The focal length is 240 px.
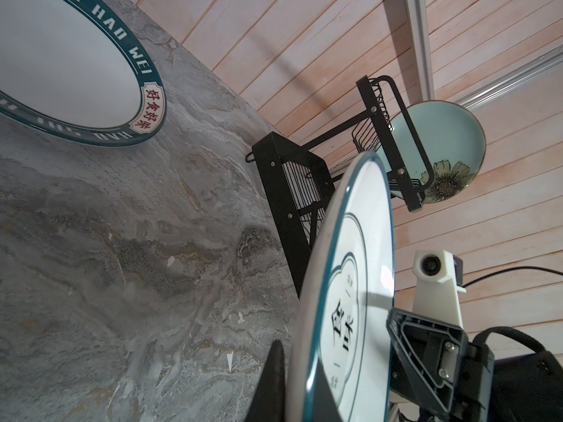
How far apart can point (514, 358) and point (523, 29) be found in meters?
0.737

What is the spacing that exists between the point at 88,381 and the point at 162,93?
299 millimetres

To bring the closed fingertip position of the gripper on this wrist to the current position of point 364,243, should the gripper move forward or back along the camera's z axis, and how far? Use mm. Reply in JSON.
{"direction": "forward", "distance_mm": 78}

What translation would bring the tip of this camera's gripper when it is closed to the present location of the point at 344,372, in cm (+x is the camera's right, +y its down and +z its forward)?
(3.3, 3.7, 4.5)

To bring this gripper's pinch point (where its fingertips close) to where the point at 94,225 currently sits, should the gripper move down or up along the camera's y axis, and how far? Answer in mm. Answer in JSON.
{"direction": "up", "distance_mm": 41}

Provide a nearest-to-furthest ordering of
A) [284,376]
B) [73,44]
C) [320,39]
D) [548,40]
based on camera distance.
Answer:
[284,376] < [73,44] < [320,39] < [548,40]

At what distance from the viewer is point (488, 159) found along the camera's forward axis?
66.7 cm

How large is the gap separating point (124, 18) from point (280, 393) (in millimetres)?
472

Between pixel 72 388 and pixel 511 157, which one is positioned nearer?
pixel 72 388

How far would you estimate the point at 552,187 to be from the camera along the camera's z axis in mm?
577

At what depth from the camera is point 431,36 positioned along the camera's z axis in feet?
1.780

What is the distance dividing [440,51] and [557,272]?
575 millimetres

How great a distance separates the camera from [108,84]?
29.0cm

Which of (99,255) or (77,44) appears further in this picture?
(77,44)

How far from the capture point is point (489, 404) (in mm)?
208

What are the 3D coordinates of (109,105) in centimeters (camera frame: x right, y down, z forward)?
(-19.2, -11.1, 28.0)

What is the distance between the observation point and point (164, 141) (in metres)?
0.330

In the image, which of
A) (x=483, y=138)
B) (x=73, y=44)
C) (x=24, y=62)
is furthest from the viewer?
(x=483, y=138)

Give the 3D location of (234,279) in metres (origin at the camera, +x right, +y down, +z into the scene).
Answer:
(-0.066, 0.091, 0.337)

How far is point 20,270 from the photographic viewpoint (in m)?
0.180

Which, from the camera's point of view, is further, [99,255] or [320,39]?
[320,39]

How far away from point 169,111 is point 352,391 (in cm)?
38.2

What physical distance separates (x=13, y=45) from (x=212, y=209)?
0.756ft

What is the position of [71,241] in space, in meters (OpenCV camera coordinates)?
(-0.177, 0.024, 0.210)

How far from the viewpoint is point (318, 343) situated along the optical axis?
6.9 centimetres

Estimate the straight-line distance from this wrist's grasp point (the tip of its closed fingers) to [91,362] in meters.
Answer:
0.190

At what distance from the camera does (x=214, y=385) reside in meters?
0.259
